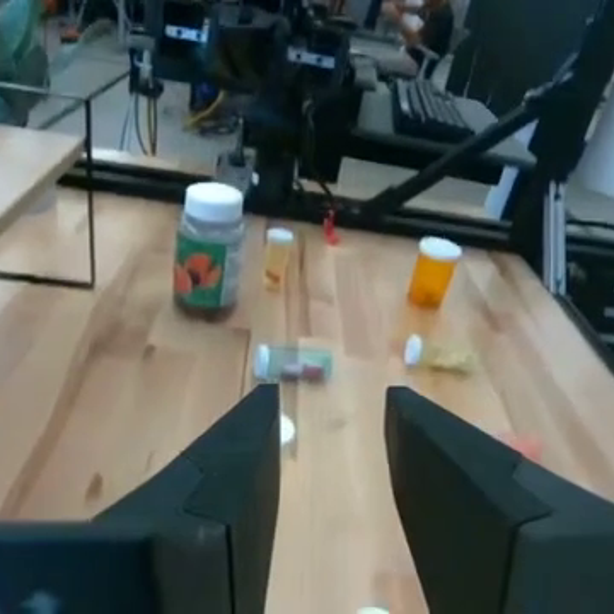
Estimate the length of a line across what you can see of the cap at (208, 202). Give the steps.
Real span ≈ 5.4 cm
Opposite edges: (185, 202), (243, 202)
Apparent span = 243 − 185 = 58 px
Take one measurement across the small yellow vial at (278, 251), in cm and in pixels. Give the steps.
Real span ≈ 6.6 cm
Opposite edges: (275, 289), (281, 229)
Apparent span = √((281 − 275)² + (289 − 229)²) = 60 px
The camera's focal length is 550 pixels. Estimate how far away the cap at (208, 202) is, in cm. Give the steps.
Depth = focal length × real span ÷ apparent span = 550 × 5.4 ÷ 58 = 51.2 cm
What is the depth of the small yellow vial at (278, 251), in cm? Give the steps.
Depth = focal length × real span ÷ apparent span = 550 × 6.6 ÷ 60 = 60.5 cm
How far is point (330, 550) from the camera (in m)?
0.35
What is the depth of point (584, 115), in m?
0.67
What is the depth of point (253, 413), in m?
0.09
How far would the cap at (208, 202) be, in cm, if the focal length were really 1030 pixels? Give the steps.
Depth = focal length × real span ÷ apparent span = 1030 × 5.4 ÷ 58 = 95.9 cm
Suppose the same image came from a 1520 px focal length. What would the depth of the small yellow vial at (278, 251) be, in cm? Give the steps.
Depth = focal length × real span ÷ apparent span = 1520 × 6.6 ÷ 60 = 167.2 cm
